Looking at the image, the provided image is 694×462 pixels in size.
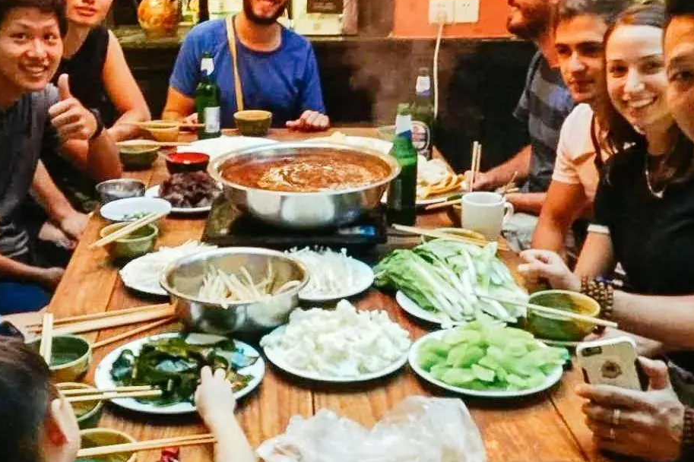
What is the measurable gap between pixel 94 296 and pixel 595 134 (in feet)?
5.27

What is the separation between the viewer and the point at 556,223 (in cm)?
295

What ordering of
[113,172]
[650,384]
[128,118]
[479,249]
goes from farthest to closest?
[128,118] → [113,172] → [479,249] → [650,384]

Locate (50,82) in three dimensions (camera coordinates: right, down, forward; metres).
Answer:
(-1.30, -0.65, 3.68)

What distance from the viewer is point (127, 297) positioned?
2046 mm

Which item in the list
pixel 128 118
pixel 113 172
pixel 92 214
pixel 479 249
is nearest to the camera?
pixel 479 249

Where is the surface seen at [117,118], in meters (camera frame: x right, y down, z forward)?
(-1.12, -0.55, 4.12)

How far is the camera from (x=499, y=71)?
202 inches

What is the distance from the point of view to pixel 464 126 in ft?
17.3

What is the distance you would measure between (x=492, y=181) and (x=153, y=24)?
6.87ft

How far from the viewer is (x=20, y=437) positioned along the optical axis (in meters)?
1.12

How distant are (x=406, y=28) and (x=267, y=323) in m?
3.56

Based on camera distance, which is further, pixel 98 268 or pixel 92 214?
pixel 92 214

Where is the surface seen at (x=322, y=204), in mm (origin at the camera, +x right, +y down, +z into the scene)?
(-61, -66, 2112)

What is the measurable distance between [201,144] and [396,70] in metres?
2.07

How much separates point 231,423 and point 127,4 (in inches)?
157

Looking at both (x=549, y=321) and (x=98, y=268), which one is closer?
(x=549, y=321)

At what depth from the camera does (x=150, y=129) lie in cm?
343

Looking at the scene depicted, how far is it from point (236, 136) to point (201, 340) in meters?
1.85

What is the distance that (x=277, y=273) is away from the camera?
1.98m

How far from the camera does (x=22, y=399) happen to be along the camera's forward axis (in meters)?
1.13

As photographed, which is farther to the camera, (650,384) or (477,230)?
(477,230)

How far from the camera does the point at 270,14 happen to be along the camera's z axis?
397 centimetres
